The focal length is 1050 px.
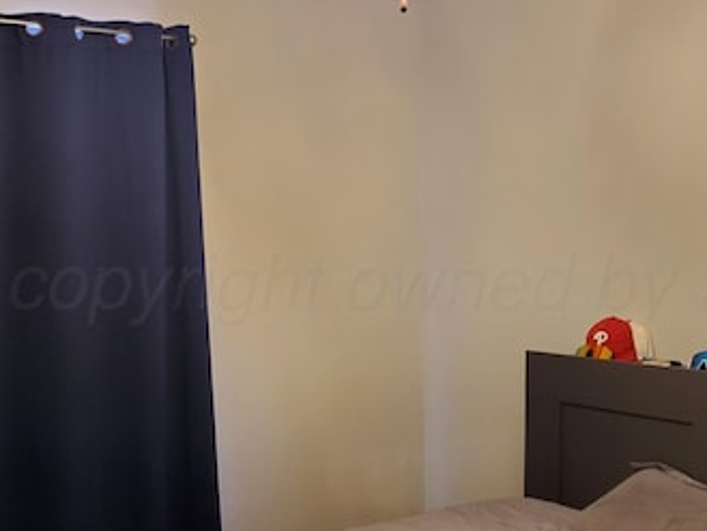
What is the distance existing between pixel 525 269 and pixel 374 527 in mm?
1288

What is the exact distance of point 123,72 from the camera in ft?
11.6

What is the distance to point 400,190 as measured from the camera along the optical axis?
14.3 ft

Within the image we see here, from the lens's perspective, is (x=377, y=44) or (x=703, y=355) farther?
(x=377, y=44)

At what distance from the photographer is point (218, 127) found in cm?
388

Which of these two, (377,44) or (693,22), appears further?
(377,44)

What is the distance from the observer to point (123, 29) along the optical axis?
11.6ft

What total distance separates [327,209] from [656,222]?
1264 millimetres

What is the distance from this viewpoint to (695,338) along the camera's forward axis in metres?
3.44

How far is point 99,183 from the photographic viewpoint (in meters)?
3.49

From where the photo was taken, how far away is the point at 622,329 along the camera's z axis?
349 cm

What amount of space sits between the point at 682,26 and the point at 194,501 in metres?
2.28

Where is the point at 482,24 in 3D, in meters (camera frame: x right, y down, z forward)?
(0.50, -0.94, 4.15)

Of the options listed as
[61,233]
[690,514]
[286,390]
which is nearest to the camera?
[690,514]

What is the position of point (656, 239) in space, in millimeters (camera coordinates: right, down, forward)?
(1007, -85, 3555)

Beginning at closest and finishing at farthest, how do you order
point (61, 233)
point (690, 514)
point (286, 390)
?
point (690, 514), point (61, 233), point (286, 390)

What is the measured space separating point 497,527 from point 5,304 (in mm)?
1685

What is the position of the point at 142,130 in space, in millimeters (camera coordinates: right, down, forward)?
(-719, -461, 3566)

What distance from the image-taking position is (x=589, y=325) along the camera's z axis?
3.79 metres

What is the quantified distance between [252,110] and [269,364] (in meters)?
0.96

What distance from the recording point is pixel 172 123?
364 cm

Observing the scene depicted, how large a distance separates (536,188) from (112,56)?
5.28 ft

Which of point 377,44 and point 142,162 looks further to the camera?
point 377,44
